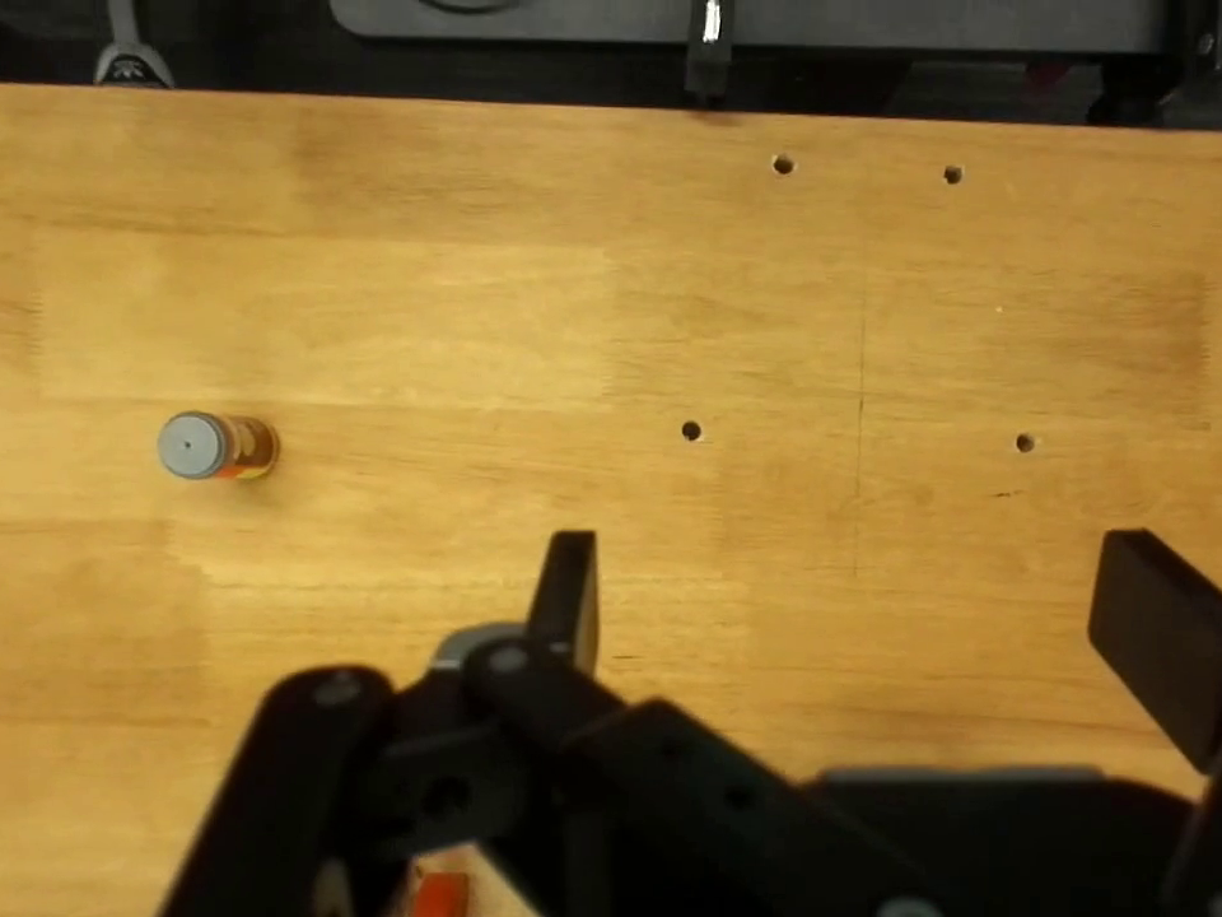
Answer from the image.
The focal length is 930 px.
**Question:** Does the silver lid measure less than 1cm from side to side?
Options: Yes | No
**Answer:** No

**Question:** Distance of the silver lid from the lens?
Options: 102cm | 38cm | 23cm | 62cm
**Answer:** 38cm

